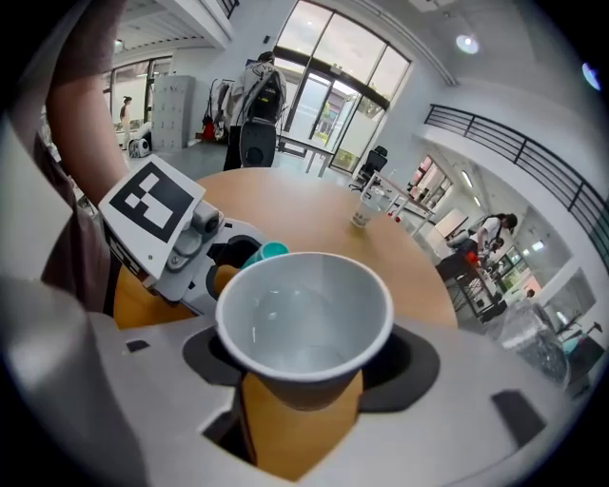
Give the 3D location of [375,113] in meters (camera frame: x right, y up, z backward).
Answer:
(1.965, 3.541, -3.085)

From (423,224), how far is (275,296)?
314.5 centimetres

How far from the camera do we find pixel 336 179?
3.623m

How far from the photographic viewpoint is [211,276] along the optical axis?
0.380ft

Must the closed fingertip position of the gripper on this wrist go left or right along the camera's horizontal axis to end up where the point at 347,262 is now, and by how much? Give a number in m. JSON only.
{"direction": "right", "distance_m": 0.037}

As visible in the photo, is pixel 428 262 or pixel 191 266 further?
pixel 428 262

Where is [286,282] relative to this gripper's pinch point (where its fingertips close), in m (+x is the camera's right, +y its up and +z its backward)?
(-0.008, 0.019, 0.001)

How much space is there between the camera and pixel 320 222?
0.420 metres

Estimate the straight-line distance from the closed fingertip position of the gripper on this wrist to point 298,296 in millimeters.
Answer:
7

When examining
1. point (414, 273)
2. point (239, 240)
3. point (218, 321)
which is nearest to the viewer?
point (218, 321)

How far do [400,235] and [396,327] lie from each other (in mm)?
642

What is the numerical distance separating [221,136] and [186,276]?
13.798 ft

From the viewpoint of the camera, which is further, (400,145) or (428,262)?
(400,145)

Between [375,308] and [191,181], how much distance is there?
0.179 meters

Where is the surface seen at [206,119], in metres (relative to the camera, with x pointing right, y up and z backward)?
(-2.538, 3.022, -2.577)

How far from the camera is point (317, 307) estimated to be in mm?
110

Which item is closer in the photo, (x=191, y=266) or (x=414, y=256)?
(x=191, y=266)

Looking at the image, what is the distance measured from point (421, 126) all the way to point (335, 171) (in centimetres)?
311.5

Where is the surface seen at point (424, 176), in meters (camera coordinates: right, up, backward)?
(4.333, 2.242, -4.125)

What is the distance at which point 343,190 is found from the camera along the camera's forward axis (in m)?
0.700

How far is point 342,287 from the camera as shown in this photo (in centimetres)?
10.2

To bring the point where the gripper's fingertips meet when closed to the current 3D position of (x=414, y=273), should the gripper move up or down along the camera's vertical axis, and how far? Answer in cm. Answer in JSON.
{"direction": "down", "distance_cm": 7.0}

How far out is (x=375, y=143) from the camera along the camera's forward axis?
11.372ft

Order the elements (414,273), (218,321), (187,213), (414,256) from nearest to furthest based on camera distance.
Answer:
(218,321)
(187,213)
(414,273)
(414,256)

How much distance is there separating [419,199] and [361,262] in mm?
2354

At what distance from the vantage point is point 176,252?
0.094m

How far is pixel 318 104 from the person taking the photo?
3.138 m
